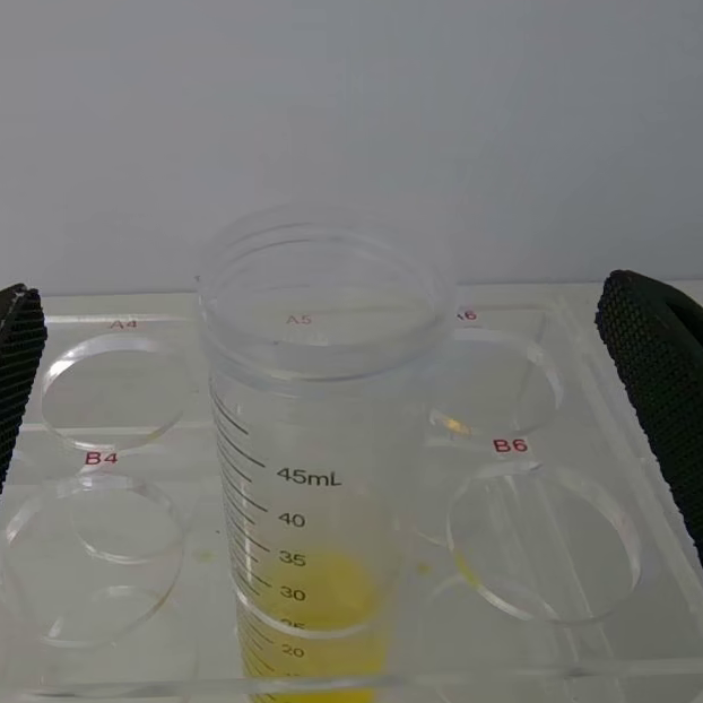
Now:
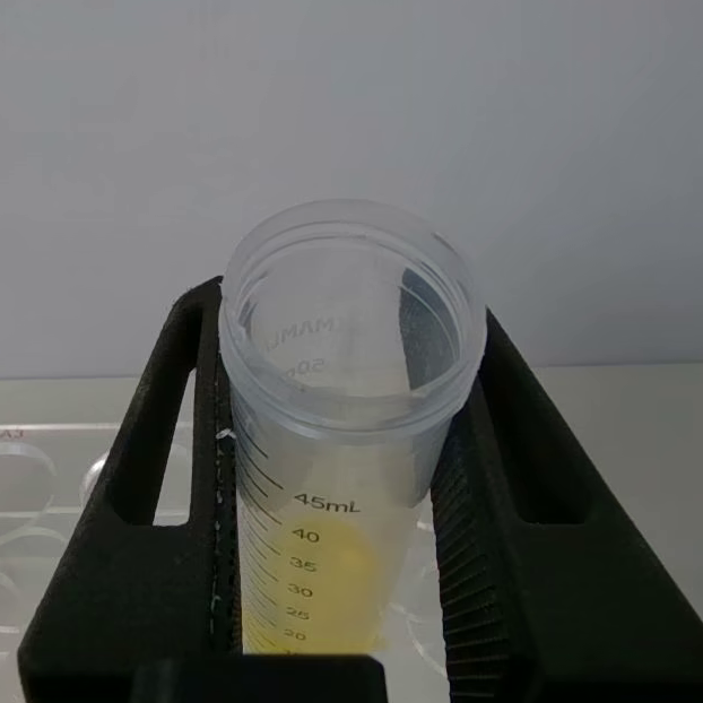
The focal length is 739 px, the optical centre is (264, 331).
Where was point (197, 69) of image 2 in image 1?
out of view
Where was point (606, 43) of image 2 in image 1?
out of view
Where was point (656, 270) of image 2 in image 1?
out of view
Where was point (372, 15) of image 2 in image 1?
out of view
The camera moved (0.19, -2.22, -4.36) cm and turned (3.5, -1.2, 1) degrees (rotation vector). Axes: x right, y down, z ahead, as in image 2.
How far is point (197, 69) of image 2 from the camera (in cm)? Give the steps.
Match in image 1: out of view, so can't triangulate
Depth ~ 23.6 cm
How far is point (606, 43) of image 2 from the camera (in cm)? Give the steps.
Match in image 1: out of view, so can't triangulate
Depth ~ 23.8 cm
